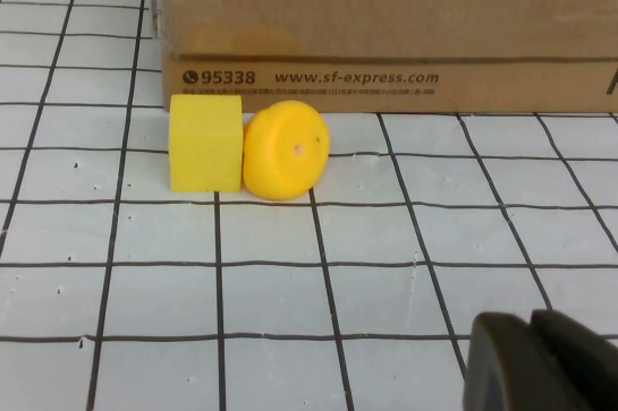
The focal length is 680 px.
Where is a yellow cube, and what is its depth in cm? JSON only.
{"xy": [205, 122], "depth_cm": 33.1}
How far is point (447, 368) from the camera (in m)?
0.28
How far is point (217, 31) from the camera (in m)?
0.35
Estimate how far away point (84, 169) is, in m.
0.35
